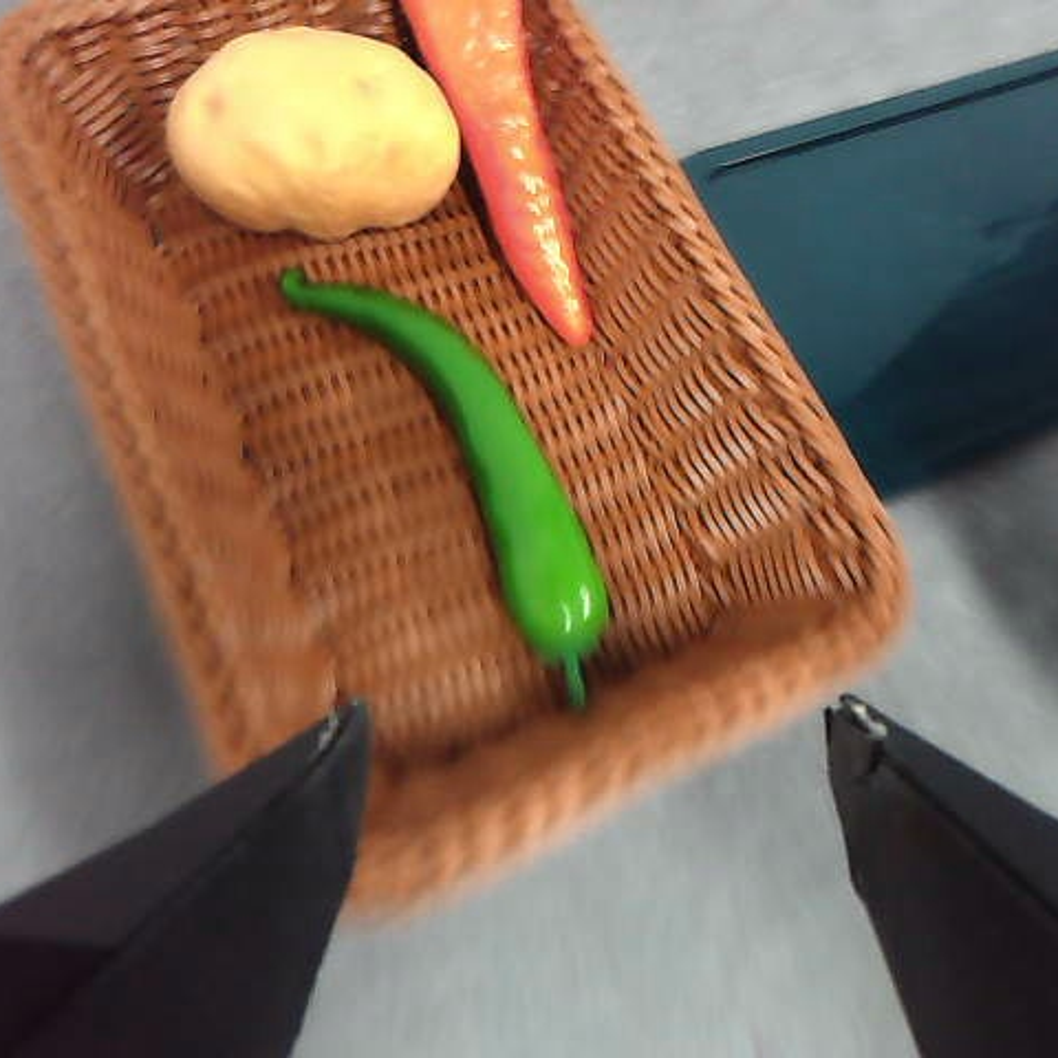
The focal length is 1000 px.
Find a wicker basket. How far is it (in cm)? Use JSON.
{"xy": [100, 419], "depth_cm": 27.0}
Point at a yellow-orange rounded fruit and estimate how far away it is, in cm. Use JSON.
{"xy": [309, 131], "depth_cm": 31.3}
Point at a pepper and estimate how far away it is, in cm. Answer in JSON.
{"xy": [510, 472], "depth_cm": 30.7}
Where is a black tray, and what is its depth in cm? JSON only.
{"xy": [981, 254], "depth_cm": 42.1}
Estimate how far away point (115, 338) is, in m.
0.279
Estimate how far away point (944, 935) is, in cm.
9.9
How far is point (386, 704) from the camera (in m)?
0.304
